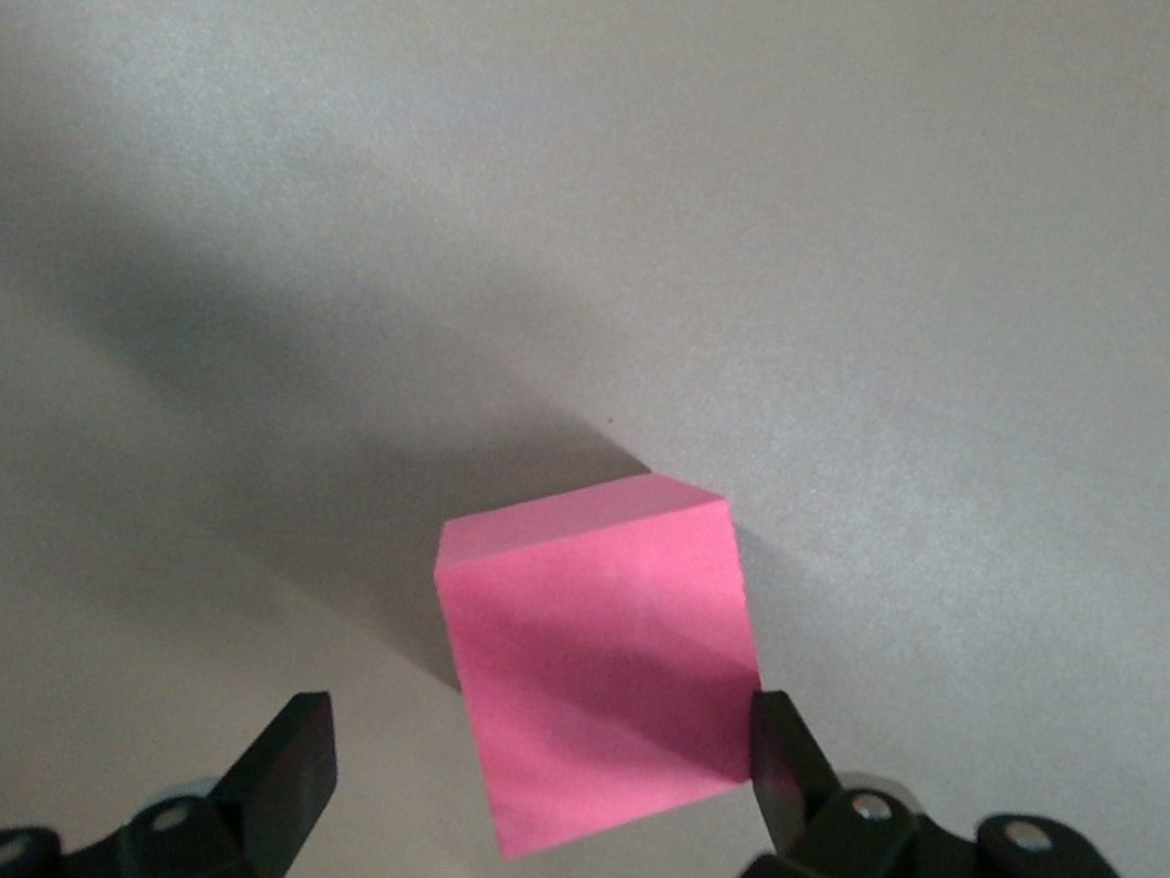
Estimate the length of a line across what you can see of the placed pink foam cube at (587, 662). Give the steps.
Actual size ≈ 5.9 cm
Edges: (464, 692), (749, 623)
Size in the image = √((749 - 464)² + (692 - 623)²) = 293 px
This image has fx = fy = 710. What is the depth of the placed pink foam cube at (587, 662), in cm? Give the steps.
Depth = focal length × actual size / size in the image = 710 × 5.9 / 293 = 14.3 cm
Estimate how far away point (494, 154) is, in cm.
19.2
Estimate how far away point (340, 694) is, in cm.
20.2
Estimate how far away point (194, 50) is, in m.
0.190
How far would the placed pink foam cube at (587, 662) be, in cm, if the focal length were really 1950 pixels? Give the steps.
Depth = focal length × actual size / size in the image = 1950 × 5.9 / 293 = 39.3 cm
